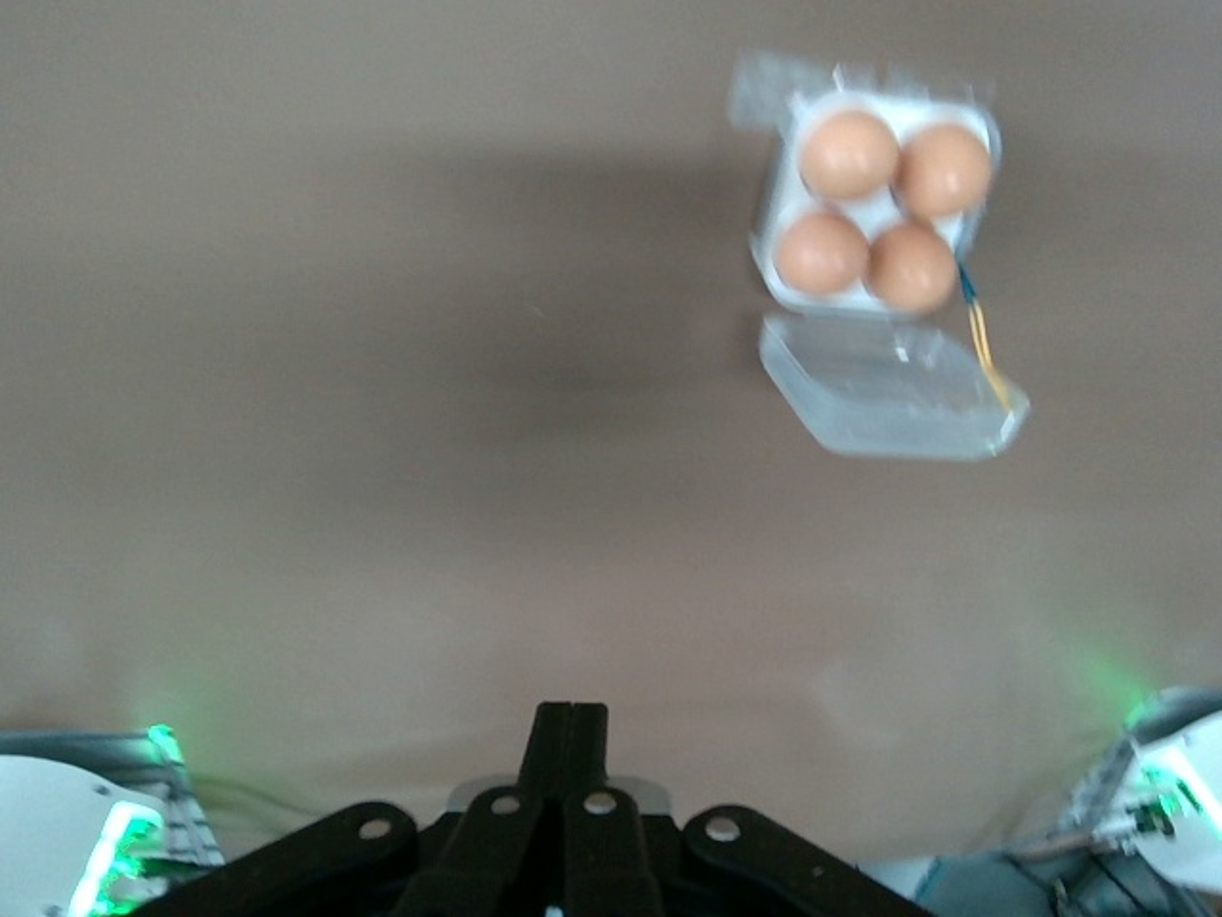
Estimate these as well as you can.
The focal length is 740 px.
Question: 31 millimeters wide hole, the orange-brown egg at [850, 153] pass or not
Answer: no

